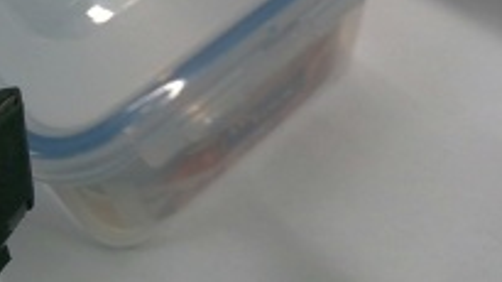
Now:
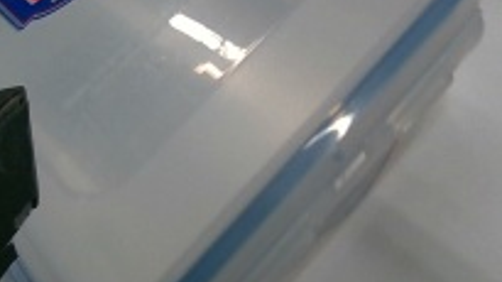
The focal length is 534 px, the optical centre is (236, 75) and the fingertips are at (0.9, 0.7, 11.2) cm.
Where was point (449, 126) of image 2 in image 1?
[354, 84]
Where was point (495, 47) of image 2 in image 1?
[392, 26]
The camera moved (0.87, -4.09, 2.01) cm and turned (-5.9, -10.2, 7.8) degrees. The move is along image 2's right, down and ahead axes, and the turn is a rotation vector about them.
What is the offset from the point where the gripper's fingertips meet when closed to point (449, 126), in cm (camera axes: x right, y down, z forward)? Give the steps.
Same point in image 1: (354, 84)
Lens distortion: small
Without the rotation = (354, 84) rotated by (5.9, 10.2, -7.8) degrees = (456, 4)
Disparity in y = 4 − 126 = -122 px
Pixels from centre = 4 − 75 = -71 px
Depth = (focal length × move down − pixels from centre × move ahead) ÷ disparity = (534 × (-4.09) − (-71) × 2.01) ÷ (-122) = (-2184.06 − (-142.71)) ÷ (-122) = -2041.35 ÷ (-122) = 16.7 cm
Right of the camera = (x − centre x) × depth ÷ focal length = (449 − 236) × 16.7 ÷ 534 = 6.7 cm
Down from the camera = (y − centre y) × depth ÷ focal length = (126 − 75) × 16.7 ÷ 534 = 1.6 cm
From the fingertips = (right, down, depth) − fingertips = (6.7, 1.6, 16.7) − (0.9, 0.7, 11.2) = (5.8, 0.9, 5.5) cm
Between the fingers? no
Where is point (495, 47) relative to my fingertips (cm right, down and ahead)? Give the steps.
Same point in image 1: (392, 26)
Lens distortion: small
Without the rotation = (392, 26) rotated by (5.9, 10.2, -7.8) degrees = (493, -65)
Disparity in y = -65 − 47 = -112 px
Pixels from centre = -65 − 75 = -140 px
Depth = (focal length × move down − pixels from centre × move ahead) ÷ disparity = (534 × (-4.09) − (-140) × 2.01) ÷ (-112) = (-2184.06 − (-281.4)) ÷ (-112) = -1902.66 ÷ (-112) = 17.0 cm
Right of the camera = (x − centre x) × depth ÷ focal length = (495 − 236) × 17.0 ÷ 534 = 8.2 cm
Down from the camera = (y − centre y) × depth ÷ focal length = (47 − 75) × 17.0 ÷ 534 = -0.9 cm
From the fingertips = (right, down, depth) − fingertips = (8.2, -0.9, 17.0) − (0.9, 0.7, 11.2) = (7.3, -1.6, 5.8) cm
Between the fingers? no
